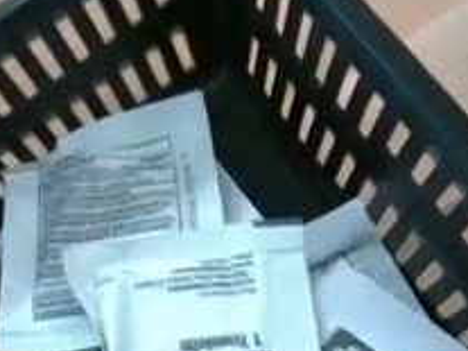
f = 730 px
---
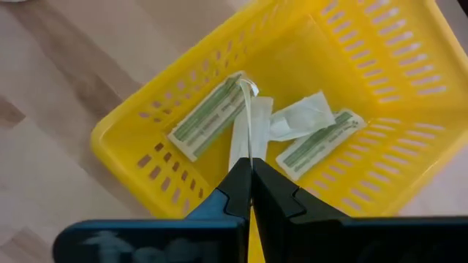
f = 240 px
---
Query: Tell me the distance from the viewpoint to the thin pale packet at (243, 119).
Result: 14.3 cm from the camera.
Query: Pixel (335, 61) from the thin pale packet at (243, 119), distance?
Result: Approximately 7.4 cm.
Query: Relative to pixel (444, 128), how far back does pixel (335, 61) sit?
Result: Around 3.3 cm, I think.
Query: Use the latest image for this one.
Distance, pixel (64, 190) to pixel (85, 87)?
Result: 6.1 cm or so.
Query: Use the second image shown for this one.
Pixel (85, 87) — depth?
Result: It's 13.5 cm away.
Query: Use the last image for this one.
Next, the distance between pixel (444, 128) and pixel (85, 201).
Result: Straight line: 20.2 cm.
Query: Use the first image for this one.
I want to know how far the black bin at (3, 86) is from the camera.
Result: Maybe 15.3 cm.
